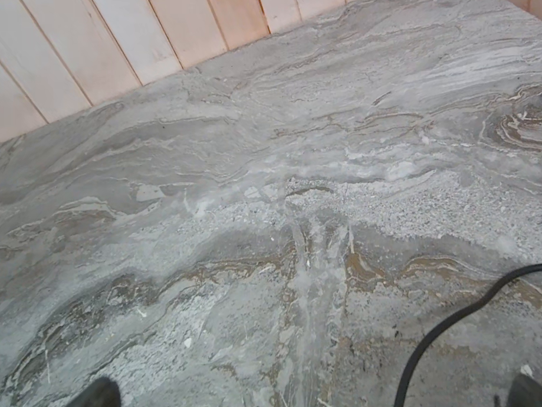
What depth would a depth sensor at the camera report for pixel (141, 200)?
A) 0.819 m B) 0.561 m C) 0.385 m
C)
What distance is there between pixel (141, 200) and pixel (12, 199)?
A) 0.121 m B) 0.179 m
B)
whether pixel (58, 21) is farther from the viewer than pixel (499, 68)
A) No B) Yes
B)
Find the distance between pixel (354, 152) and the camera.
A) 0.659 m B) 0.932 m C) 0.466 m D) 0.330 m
D)
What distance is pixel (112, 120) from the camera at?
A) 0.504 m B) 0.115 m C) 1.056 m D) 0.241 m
A)
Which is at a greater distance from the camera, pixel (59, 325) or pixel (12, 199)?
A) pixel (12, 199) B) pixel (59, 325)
A)
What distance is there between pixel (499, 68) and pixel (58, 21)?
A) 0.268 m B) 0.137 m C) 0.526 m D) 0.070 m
C)
